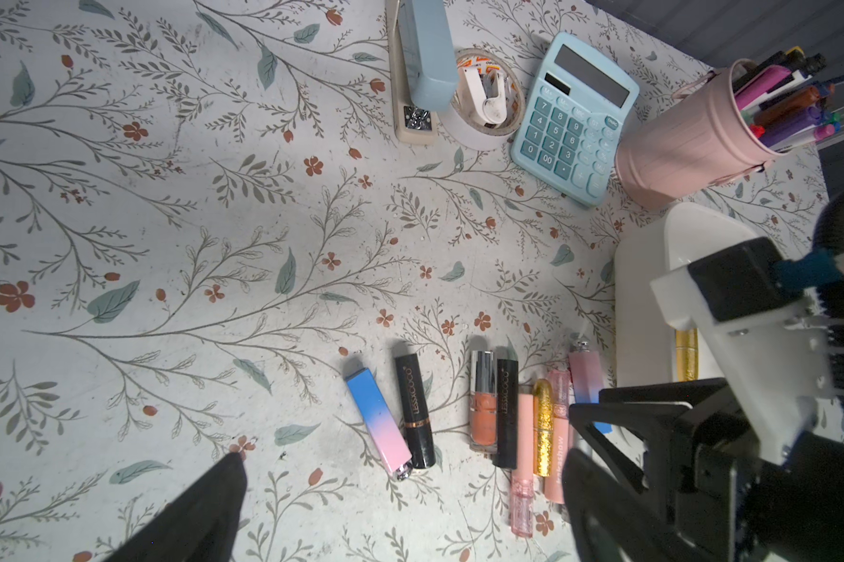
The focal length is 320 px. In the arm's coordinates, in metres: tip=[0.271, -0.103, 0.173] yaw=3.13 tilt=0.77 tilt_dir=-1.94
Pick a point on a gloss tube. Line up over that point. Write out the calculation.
Gloss tube: pixel (361, 383)
Where the gripper would land: (334, 408)
Gap right in the picture ≈ 0.016 m
Gap up in the picture ≈ 0.017 m
Picture right, in the arm's axes = (cos(yaw), sin(yaw)) = (cos(3.13), sin(3.13)) = (-1.000, 0.012)
Picture up, in the arm's axes = (-sin(yaw), cos(yaw)) = (-0.012, -1.000)
Move = gap right * picture right + gap up * picture up = 0.016 * (-1.000, 0.012) + 0.017 * (-0.012, -1.000) = (-0.016, -0.017) m
New position = tip + move = (0.271, -0.103) + (-0.016, -0.017) = (0.255, -0.120) m
Length of the move = sqrt((-0.016)^2 + (-0.017)^2) = 0.023 m
Lined up before the move (within 0.02 m)? 0.023 >= 0.02, so no
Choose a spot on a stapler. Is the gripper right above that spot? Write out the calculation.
Stapler: pixel (422, 56)
Where the gripper would land: (334, 408)
Gap right in the picture ≈ 0.048 m
Gap up in the picture ≈ 0.249 m
Picture right, in the arm's axes = (cos(yaw), sin(yaw)) = (cos(3.13), sin(3.13)) = (-1.000, 0.012)
Picture up, in the arm's axes = (-sin(yaw), cos(yaw)) = (-0.012, -1.000)
Move = gap right * picture right + gap up * picture up = 0.048 * (-1.000, 0.012) + 0.249 * (-0.012, -1.000) = (-0.051, -0.248) m
New position = tip + move = (0.271, -0.103) + (-0.051, -0.248) = (0.220, -0.351) m
Length of the move = sqrt((-0.051)^2 + (-0.248)^2) = 0.253 m
Lined up (within 0.02 m)? 0.253 >= 0.02, so no
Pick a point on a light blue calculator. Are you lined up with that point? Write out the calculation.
Light blue calculator: pixel (583, 93)
Where the gripper would land: (334, 408)
Gap right in the picture ≈ 0.255 m
Gap up in the picture ≈ 0.302 m
Picture right, in the arm's axes = (cos(yaw), sin(yaw)) = (cos(3.13), sin(3.13)) = (-1.000, 0.012)
Picture up, in the arm's axes = (-sin(yaw), cos(yaw)) = (-0.012, -1.000)
Move = gap right * picture right + gap up * picture up = 0.255 * (-1.000, 0.012) + 0.302 * (-0.012, -1.000) = (-0.259, -0.299) m
New position = tip + move = (0.271, -0.103) + (-0.259, -0.299) = (0.012, -0.402) m
Length of the move = sqrt((-0.259)^2 + (-0.299)^2) = 0.396 m
Lined up (within 0.02 m)? 0.396 >= 0.02, so no
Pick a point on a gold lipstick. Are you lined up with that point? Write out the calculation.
Gold lipstick: pixel (542, 387)
Where the gripper would land: (334, 408)
Gap right in the picture ≈ 0.179 m
Gap up in the picture ≈ 0.011 m
Picture right, in the arm's axes = (cos(yaw), sin(yaw)) = (cos(3.13), sin(3.13)) = (-1.000, 0.012)
Picture up, in the arm's axes = (-sin(yaw), cos(yaw)) = (-0.012, -1.000)
Move = gap right * picture right + gap up * picture up = 0.179 * (-1.000, 0.012) + 0.011 * (-0.012, -1.000) = (-0.179, -0.009) m
New position = tip + move = (0.271, -0.103) + (-0.179, -0.009) = (0.092, -0.112) m
Length of the move = sqrt((-0.179)^2 + (-0.009)^2) = 0.179 m
Lined up (within 0.02 m)? 0.179 >= 0.02, so no
